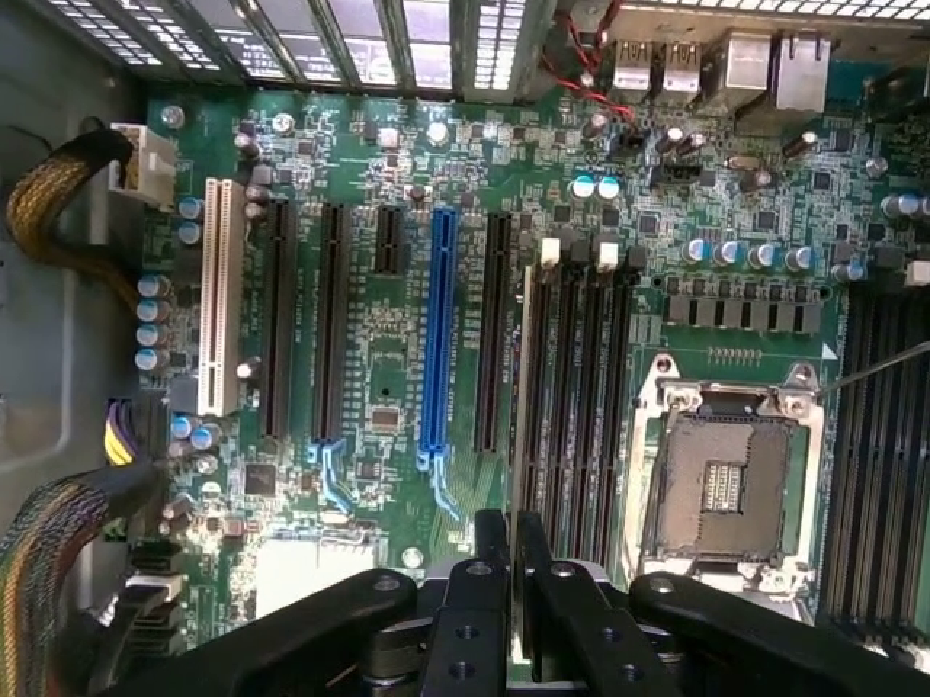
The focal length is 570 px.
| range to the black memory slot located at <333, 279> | 21.0 cm |
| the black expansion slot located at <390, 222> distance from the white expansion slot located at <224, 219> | 5.9 cm |
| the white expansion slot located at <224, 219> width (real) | 1.3 cm |
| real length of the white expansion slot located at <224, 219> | 8.4 cm |
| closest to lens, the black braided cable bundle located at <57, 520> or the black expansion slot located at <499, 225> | the black braided cable bundle |
